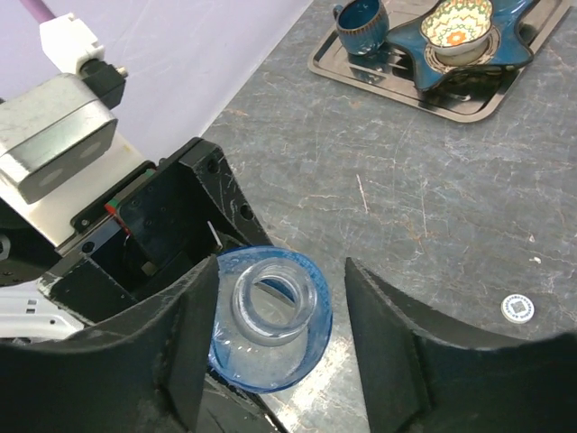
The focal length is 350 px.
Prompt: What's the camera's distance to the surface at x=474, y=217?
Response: 0.446 meters or so.

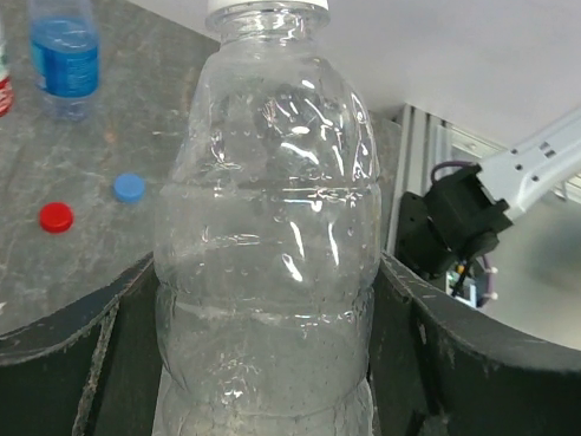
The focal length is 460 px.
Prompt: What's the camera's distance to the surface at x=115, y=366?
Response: 0.091 meters or so.

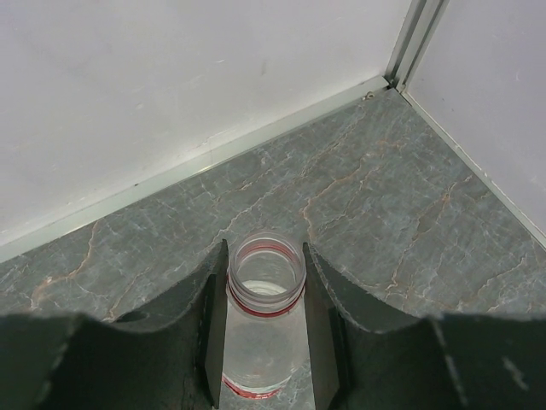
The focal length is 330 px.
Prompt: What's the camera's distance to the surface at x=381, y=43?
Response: 0.436 meters or so.

